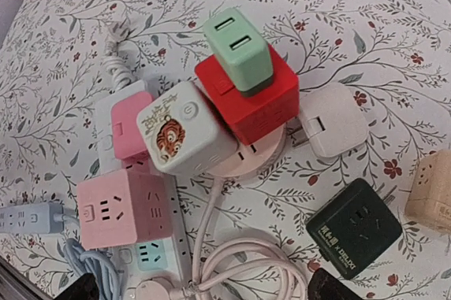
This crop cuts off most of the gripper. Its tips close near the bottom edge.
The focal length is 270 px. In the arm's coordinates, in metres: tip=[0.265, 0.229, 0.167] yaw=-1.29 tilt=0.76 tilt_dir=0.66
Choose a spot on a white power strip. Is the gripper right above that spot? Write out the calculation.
White power strip: at (165, 257)
Where the gripper would land: (256, 249)
Offset right in the picture ≈ -0.083 m
Offset up in the picture ≈ -0.007 m
Picture right, in the arm's axes = (cos(yaw), sin(yaw)) = (cos(-1.29), sin(-1.29)) = (0.277, -0.961)
Picture up, in the arm's axes = (-sin(yaw), cos(yaw)) = (0.961, 0.277)
Move = offset right × picture right + offset up × picture up = -0.083 × (0.277, -0.961) + (-0.007) × (0.961, 0.277) = (-0.030, 0.078) m
New position = tip + move = (0.265, 0.229) + (-0.030, 0.078) = (0.235, 0.307) m
Distance to move = √((-0.030)² + 0.078²) = 0.084 m
Lined up (within 0.02 m)? 0.084 ≥ 0.02, so no
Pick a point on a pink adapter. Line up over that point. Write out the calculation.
Pink adapter: at (122, 203)
Where the gripper would land: (256, 249)
Offset right in the picture ≈ -0.089 m
Offset up in the picture ≈ 0.040 m
Picture right, in the arm's axes = (cos(yaw), sin(yaw)) = (cos(-1.29), sin(-1.29)) = (0.277, -0.961)
Picture up, in the arm's axes = (-sin(yaw), cos(yaw)) = (0.961, 0.277)
Move = offset right × picture right + offset up × picture up = -0.089 × (0.277, -0.961) + 0.040 × (0.961, 0.277) = (0.014, 0.097) m
New position = tip + move = (0.265, 0.229) + (0.014, 0.097) = (0.279, 0.326) m
Distance to move = √(0.014² + 0.097²) = 0.098 m
Lined up already (within 0.02 m)? 0.098 ≥ 0.02, so no
